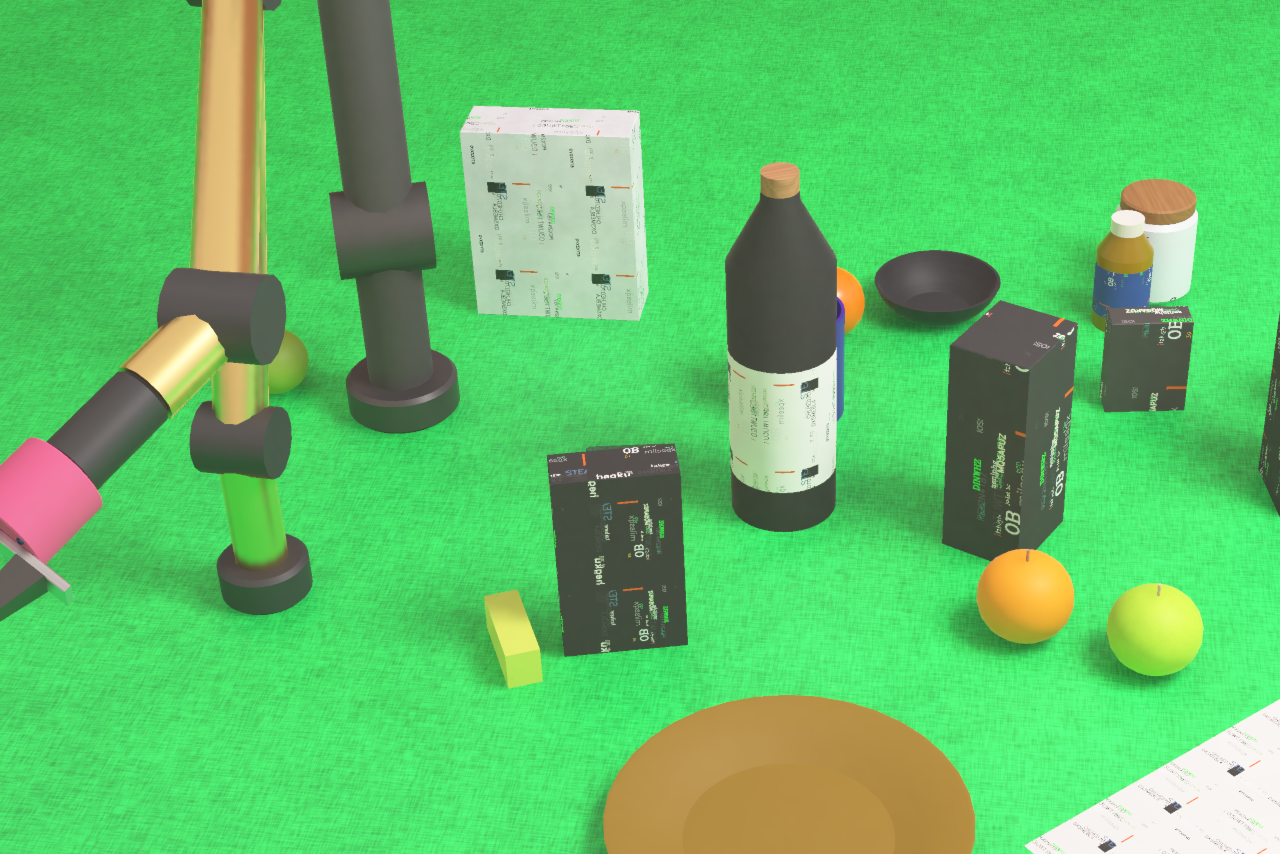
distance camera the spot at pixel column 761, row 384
Maybe 1.71 m.

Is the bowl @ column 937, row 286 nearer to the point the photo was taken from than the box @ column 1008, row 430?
No

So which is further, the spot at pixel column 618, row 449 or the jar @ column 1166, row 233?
I think the jar @ column 1166, row 233.

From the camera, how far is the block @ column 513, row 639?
It's 1.63 m away.

